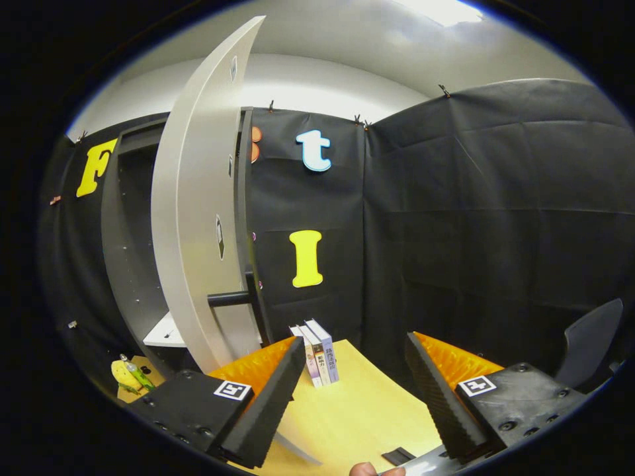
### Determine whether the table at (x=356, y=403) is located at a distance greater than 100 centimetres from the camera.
No.

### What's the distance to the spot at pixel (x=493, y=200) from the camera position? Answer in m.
0.564

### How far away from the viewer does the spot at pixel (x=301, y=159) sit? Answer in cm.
98.8

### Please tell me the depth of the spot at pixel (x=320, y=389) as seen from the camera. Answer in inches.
21.8

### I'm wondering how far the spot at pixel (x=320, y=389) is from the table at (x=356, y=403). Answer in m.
0.142

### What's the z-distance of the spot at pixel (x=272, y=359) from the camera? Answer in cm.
11.1

